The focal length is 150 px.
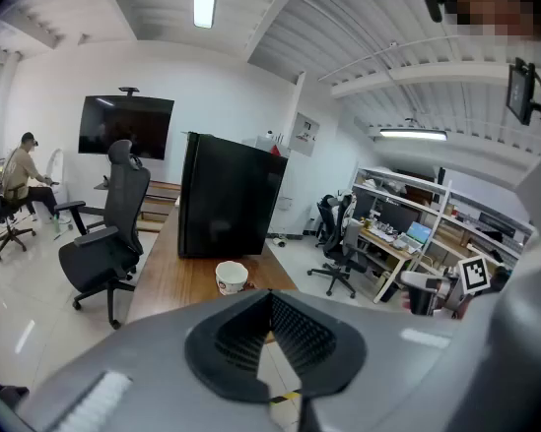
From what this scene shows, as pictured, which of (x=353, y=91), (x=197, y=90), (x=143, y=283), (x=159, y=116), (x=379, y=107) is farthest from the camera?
(x=379, y=107)

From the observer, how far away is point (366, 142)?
2963 millimetres

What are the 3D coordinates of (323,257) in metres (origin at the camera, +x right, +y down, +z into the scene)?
(0.923, 0.714, 2.452)

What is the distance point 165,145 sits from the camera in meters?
1.382

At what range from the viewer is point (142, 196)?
715 millimetres

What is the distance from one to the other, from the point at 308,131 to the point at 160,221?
105.33 inches

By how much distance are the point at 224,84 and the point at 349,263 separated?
2778 mm

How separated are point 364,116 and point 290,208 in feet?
8.602

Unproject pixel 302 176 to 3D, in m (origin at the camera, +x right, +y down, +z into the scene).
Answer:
(0.530, -0.662, 2.432)

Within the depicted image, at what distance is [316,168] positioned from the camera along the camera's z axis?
8.239 ft

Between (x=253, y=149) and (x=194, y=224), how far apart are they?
13.90 inches

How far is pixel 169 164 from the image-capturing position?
171.7cm

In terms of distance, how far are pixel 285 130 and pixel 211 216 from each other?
2.157 m

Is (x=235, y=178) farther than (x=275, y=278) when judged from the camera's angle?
No

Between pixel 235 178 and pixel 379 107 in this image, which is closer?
pixel 235 178

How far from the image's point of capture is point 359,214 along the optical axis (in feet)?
9.602

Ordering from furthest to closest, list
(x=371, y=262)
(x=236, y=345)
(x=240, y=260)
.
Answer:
(x=371, y=262)
(x=240, y=260)
(x=236, y=345)

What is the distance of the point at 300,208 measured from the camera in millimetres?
2646

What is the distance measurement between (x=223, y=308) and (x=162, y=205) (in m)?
2.270

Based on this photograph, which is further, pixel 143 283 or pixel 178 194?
pixel 178 194

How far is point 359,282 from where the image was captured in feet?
6.538

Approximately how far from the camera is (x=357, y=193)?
328.8 centimetres

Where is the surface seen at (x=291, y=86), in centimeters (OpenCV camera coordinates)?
(35.1, -211.8, 196.8)
